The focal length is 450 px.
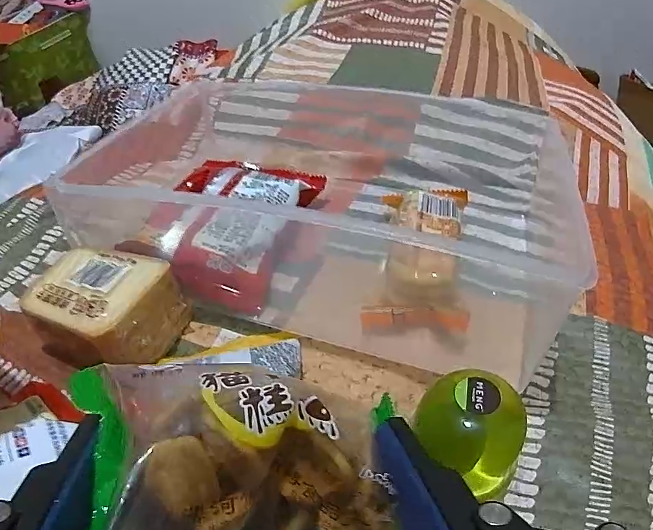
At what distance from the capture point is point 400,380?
0.624ft

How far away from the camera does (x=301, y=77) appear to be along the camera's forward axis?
46.9 cm

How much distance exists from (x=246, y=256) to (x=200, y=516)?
0.116 metres

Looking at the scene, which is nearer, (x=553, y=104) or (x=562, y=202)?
(x=562, y=202)

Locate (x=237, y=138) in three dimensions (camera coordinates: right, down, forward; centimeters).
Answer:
(-6.9, -10.4, 35.0)

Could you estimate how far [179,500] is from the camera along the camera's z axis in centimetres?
8.9

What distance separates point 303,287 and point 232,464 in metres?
0.102

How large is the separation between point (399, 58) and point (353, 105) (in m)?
0.228

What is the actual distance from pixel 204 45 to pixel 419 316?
3.337 ft

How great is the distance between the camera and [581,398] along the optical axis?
0.579 ft

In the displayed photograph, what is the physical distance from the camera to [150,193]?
18.5 cm

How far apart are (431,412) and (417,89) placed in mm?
381

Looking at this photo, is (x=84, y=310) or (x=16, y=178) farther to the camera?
(x=16, y=178)

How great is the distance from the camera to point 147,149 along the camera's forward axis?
0.880 ft

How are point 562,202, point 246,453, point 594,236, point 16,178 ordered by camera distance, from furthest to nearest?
point 16,178, point 594,236, point 562,202, point 246,453

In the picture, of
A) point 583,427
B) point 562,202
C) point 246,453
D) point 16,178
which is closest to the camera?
point 246,453

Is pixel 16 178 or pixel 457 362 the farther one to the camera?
pixel 16 178

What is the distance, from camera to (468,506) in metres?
0.077

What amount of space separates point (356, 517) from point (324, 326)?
0.108 meters

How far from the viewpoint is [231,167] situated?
0.952 ft

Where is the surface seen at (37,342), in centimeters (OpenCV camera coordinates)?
(-16.2, 4.2, 21.2)

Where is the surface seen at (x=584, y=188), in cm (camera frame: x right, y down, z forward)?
(24.1, -7.5, 36.1)

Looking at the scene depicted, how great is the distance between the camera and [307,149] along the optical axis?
353mm
